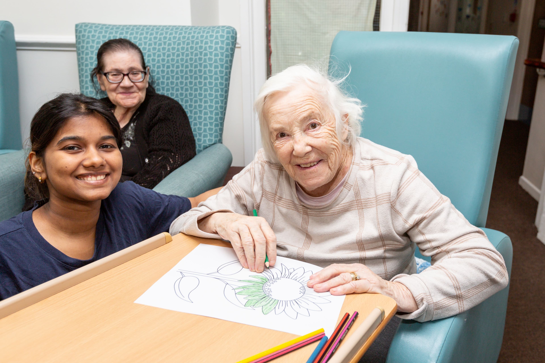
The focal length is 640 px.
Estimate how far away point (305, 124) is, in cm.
115.9
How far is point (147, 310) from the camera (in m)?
0.963
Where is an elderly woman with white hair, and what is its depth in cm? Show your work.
Pixel: (345, 206)
Edges: (258, 152), (492, 293)
Size in the image = sqrt((492 - 258)^2 + (293 - 152)^2) = 273 px
Real size: about 49.8 cm
Distance from the camera = focal length * real size / size in the image = 640 * 49.8 / 273 = 116.7 cm
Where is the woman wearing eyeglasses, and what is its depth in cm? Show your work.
Pixel: (142, 115)
Edges: (109, 41), (167, 174)
Size in the image = sqrt((167 - 109)^2 + (174 - 41)^2) = 145 px
Real size: about 40.6 cm
Distance from the camera = focal length * real size / size in the image = 640 * 40.6 / 145 = 179.2 cm
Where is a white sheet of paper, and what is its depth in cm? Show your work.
Pixel: (254, 291)
Edges: (159, 279), (340, 307)
Size in the image = sqrt((340 - 159)^2 + (307 - 279)^2) = 183 px
Real size: about 28.4 cm
Distance from the camera = focal length * real size / size in the image = 640 * 28.4 / 183 = 99.3 cm
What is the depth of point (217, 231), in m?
1.160
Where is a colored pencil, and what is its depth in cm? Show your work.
Pixel: (265, 253)
Edges: (254, 209), (267, 267)
Size in the image = sqrt((267 - 254)^2 + (267 - 209)^2) = 59 px
Real size: about 9.9 cm
Distance from the camera = focal length * real size / size in the image = 640 * 9.9 / 59 = 107.4 cm
